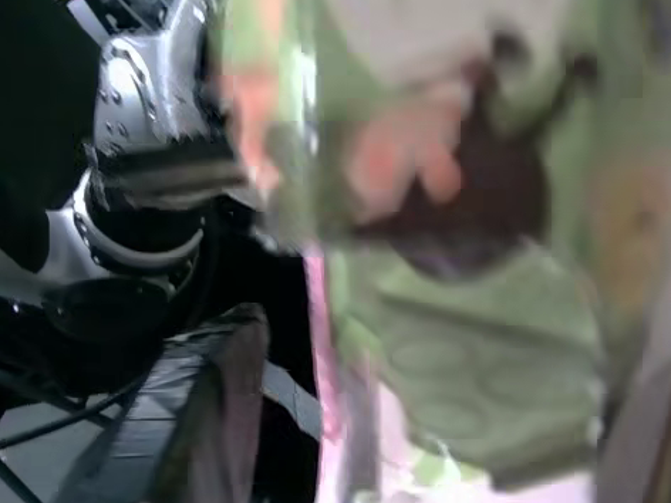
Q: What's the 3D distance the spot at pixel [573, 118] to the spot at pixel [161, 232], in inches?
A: Looks like 9.6 in.
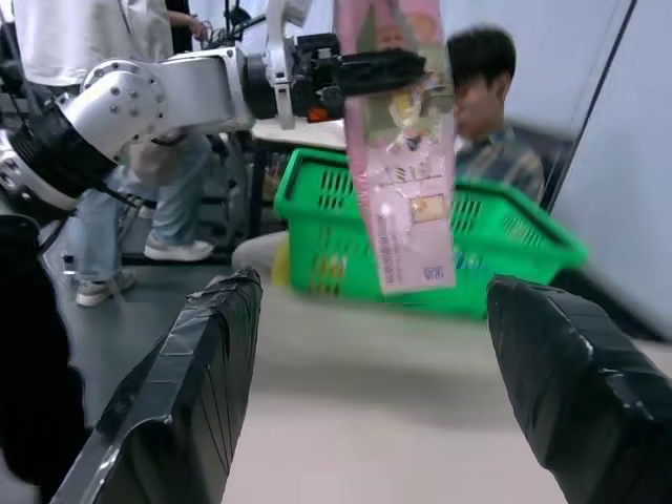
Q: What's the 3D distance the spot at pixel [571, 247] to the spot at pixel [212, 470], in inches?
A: Looks like 22.8 in.
